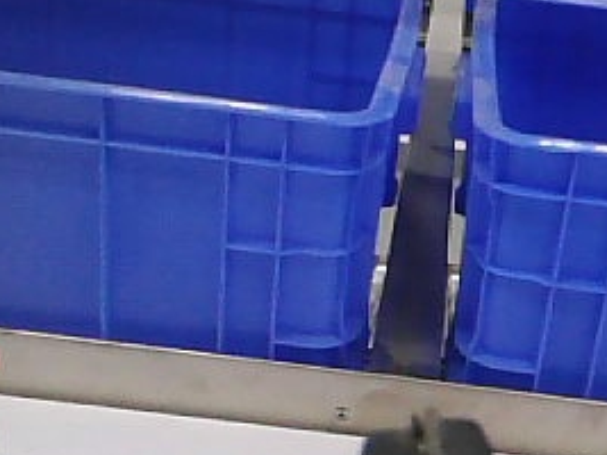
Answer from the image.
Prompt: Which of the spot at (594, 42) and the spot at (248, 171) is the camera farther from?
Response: The spot at (594, 42)

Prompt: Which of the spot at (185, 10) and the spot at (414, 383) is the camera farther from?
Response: The spot at (185, 10)

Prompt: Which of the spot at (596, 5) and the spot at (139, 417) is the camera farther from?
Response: The spot at (596, 5)

